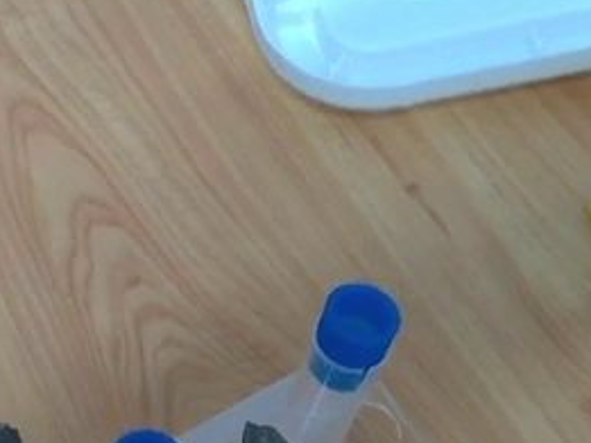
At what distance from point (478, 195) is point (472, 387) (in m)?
0.058

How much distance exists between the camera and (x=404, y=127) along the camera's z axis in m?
0.291

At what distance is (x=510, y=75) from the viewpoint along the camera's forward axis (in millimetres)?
286

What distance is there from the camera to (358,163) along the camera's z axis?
0.284m

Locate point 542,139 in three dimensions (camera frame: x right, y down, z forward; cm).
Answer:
(6.8, -2.2, 29.0)

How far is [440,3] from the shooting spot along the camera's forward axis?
0.307m

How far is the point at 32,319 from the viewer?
25.3 centimetres

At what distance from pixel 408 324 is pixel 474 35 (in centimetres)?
9.1

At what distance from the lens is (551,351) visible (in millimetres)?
254

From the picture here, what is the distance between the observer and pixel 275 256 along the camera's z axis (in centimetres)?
26.6

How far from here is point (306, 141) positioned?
0.287 m

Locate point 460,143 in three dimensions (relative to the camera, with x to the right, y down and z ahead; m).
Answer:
(0.046, -0.021, 0.288)

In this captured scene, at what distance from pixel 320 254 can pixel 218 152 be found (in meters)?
0.044

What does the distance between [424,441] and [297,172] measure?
8.5 cm

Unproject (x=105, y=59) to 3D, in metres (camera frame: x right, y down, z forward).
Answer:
(-0.059, -0.049, 0.301)

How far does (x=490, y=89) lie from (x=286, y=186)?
0.224 ft

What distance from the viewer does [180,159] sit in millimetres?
283

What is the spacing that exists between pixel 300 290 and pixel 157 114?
0.237 ft
